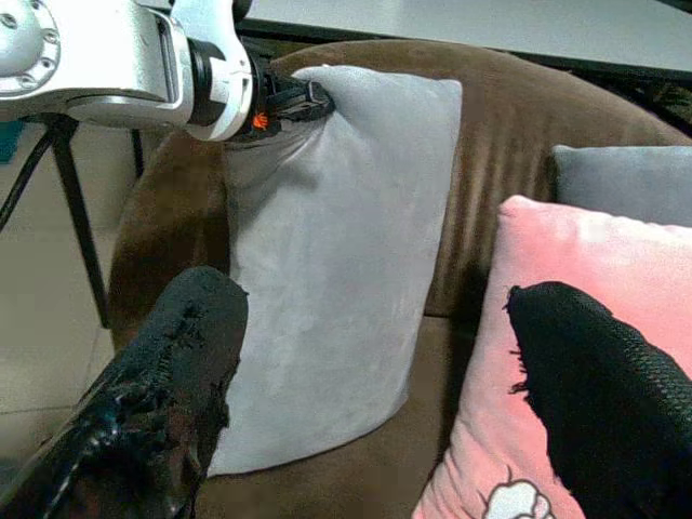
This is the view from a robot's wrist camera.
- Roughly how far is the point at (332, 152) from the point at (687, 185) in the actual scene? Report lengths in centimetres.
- The distance is about 40.7 cm.
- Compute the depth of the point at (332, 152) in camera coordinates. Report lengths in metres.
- It's 0.379 m away.
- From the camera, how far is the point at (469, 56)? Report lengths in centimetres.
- It's 62.0 cm away.
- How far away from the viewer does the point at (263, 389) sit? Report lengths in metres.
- Estimated at 0.421 m.
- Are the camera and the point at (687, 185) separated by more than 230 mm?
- yep
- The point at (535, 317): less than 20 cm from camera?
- yep
